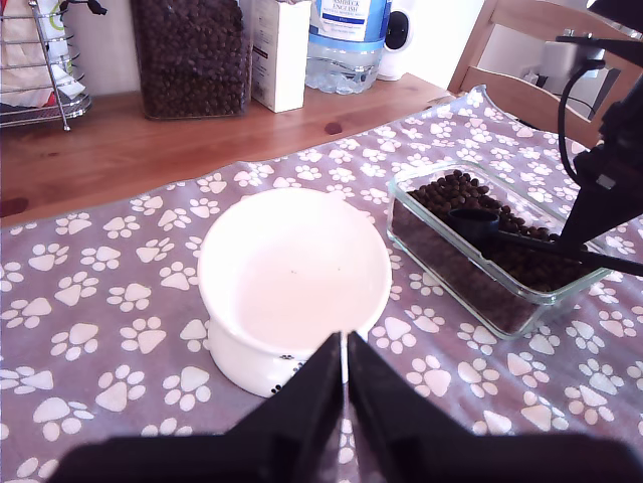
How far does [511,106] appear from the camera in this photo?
0.842m

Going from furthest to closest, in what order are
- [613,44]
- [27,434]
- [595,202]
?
1. [595,202]
2. [613,44]
3. [27,434]

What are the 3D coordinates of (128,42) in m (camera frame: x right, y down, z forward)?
(-0.275, -0.280, 0.627)

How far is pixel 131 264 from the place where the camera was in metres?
0.387

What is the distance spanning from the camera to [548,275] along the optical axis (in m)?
0.377

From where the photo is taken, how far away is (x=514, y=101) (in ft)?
2.752

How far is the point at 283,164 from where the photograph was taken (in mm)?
551

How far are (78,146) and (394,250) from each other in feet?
1.253

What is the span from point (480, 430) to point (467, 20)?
80.5 cm

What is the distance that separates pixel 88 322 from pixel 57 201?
171mm

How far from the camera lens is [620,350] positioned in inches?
14.99

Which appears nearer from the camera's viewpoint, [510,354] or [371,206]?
[510,354]

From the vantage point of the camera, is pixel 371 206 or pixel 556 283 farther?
pixel 371 206

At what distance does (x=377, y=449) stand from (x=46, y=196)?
471 mm

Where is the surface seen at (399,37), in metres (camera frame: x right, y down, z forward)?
(0.123, -0.364, 0.794)

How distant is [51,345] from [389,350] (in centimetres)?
24.2

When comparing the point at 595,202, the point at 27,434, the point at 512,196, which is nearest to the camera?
the point at 27,434

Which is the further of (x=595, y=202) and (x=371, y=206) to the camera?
(x=371, y=206)

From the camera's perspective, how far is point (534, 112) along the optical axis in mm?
814

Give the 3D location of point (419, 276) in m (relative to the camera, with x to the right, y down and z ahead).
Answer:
(0.085, 0.027, 0.425)

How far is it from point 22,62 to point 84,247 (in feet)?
0.815

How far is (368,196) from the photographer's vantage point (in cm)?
52.1

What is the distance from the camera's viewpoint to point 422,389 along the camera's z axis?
327 mm
